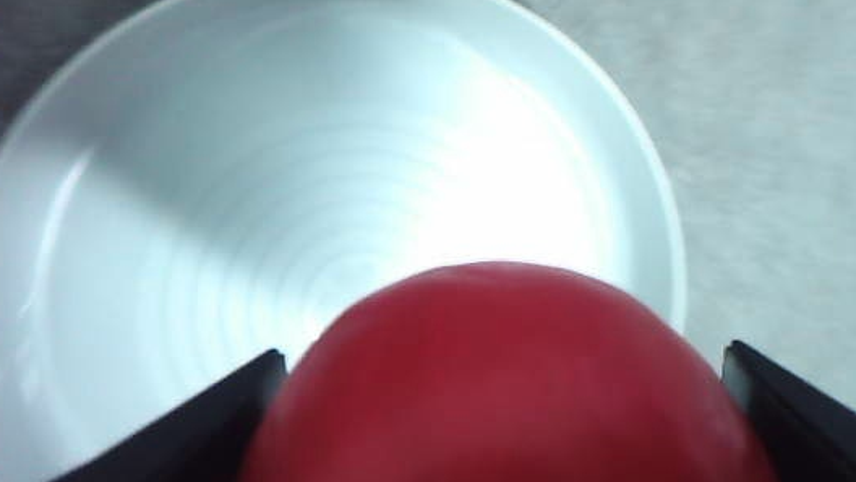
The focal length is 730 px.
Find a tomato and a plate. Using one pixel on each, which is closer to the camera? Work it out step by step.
Tomato: at (493, 419), depth ≈ 8.1 cm
Plate: at (299, 135), depth ≈ 19.7 cm
Comparison: 8.1 < 19.7
Closer: tomato
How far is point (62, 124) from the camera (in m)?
0.179
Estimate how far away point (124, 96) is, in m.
0.183
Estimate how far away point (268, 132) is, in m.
0.195
